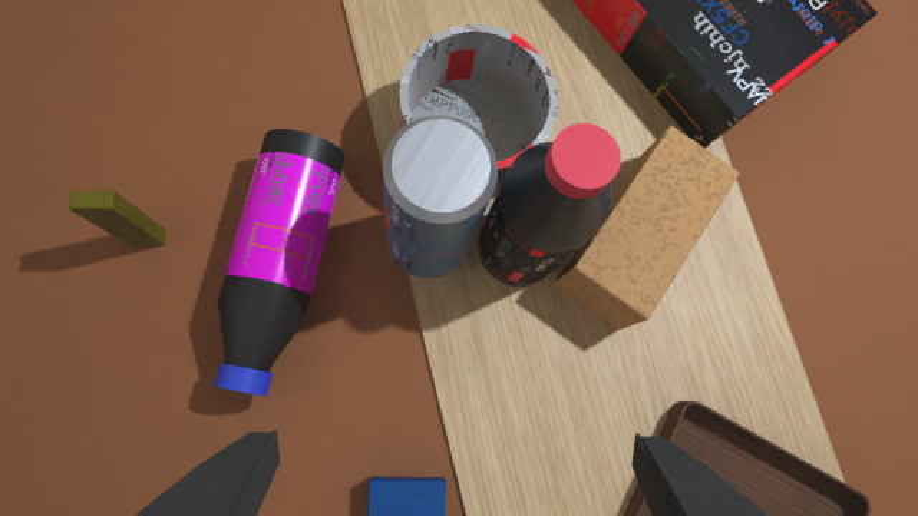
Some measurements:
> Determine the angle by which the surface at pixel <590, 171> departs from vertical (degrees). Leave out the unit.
90
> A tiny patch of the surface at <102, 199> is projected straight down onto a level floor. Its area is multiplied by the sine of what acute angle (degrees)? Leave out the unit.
88
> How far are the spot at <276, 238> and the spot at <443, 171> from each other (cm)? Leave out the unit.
12.5
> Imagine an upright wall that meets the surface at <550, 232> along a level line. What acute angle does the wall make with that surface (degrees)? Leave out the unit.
24
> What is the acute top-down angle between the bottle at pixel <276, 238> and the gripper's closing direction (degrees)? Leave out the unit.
80
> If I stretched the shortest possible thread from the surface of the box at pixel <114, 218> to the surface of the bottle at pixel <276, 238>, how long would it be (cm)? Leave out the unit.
5.0
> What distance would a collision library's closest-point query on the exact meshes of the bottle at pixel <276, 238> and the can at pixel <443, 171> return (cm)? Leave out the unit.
3.5
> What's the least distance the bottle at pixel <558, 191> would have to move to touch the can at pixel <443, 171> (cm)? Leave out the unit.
0.6
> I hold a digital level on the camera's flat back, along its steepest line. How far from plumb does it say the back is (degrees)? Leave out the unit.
76
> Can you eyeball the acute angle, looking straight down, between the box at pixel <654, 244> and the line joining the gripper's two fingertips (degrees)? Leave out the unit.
55
